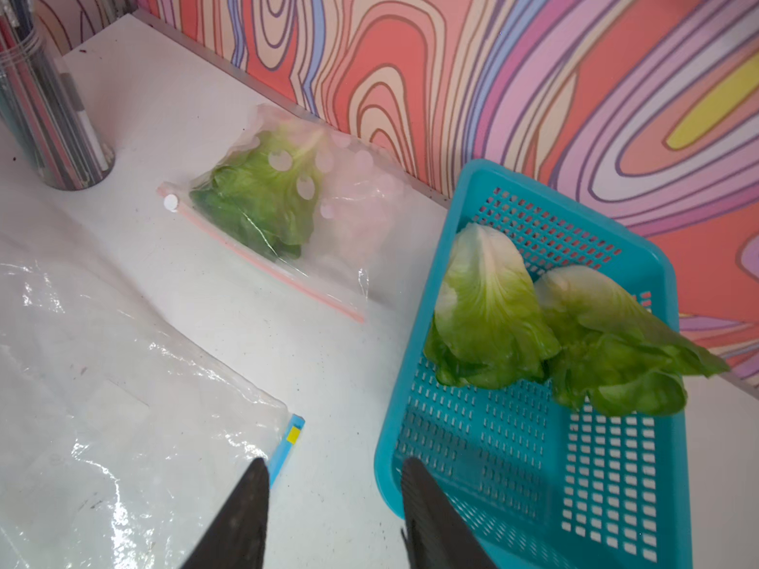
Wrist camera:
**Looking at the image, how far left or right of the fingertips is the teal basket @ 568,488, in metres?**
right 0.248

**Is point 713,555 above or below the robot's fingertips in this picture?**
below

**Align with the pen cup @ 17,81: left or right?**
left

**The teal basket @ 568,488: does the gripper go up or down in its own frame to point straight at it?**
down

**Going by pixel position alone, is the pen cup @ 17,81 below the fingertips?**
no

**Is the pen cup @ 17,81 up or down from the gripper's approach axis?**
up

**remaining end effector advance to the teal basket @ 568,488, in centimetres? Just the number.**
16.1

